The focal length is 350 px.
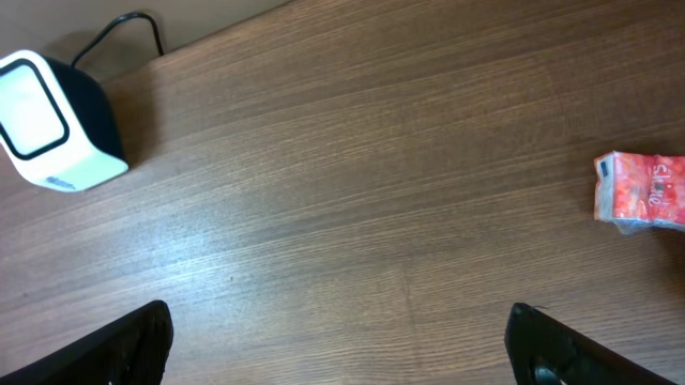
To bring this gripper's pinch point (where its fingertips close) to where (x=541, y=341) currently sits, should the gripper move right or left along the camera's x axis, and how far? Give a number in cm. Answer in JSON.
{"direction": "right", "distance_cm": 4.6}

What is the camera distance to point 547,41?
1.018 ft

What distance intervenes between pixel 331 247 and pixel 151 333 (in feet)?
0.827

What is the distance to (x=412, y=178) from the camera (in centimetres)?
32.3

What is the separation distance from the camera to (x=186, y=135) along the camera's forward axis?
380 mm

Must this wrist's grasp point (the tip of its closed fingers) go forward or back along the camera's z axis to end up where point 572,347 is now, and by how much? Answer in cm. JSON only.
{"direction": "back", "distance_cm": 2.6}

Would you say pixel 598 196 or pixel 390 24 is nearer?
pixel 598 196

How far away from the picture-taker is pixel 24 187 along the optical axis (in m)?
0.423

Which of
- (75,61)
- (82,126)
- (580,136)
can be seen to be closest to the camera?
(580,136)

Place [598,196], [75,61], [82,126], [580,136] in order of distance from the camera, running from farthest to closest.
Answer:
1. [75,61]
2. [82,126]
3. [580,136]
4. [598,196]

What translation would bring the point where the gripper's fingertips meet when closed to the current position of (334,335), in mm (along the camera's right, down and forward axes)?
(-4, 100, 229)

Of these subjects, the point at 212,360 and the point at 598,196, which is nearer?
the point at 598,196

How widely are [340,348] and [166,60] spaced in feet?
1.197

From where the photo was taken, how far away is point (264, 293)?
1.125ft

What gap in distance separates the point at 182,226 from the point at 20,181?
23.8cm

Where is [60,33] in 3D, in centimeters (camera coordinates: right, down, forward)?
(-28.6, -16.2, 35.2)

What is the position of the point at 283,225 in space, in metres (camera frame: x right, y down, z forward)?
(-0.056, 0.033, 0.346)

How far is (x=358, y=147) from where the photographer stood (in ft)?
1.108

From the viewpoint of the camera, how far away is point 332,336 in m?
0.325

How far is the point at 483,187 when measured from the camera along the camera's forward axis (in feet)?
1.015

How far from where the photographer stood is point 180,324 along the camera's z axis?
1.178 feet

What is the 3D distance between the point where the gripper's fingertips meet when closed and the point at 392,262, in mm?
232

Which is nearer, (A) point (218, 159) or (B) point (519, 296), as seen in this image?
(B) point (519, 296)

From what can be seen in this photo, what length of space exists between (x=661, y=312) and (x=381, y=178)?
0.247 m

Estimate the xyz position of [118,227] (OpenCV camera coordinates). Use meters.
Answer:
(-0.248, 0.040, 0.387)

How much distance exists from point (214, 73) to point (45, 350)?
1.211ft

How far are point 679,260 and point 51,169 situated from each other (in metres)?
0.567
